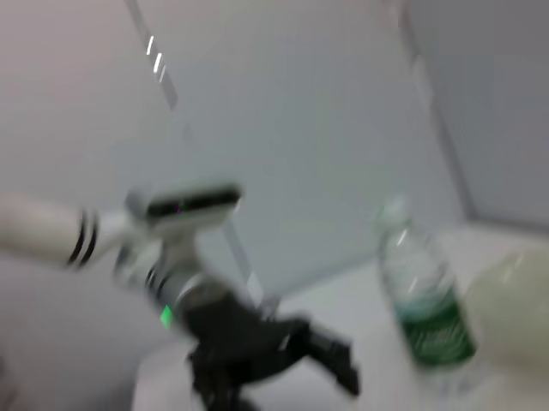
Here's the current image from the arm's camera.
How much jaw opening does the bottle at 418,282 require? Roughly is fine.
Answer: About 0.06 m
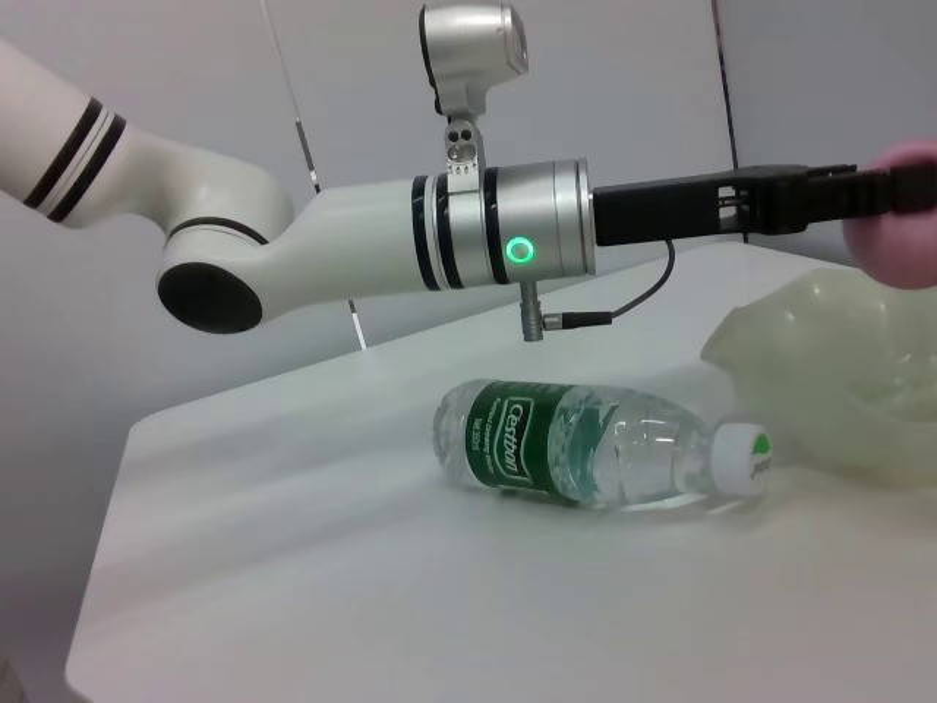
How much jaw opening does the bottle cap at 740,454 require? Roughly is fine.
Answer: About 0.03 m
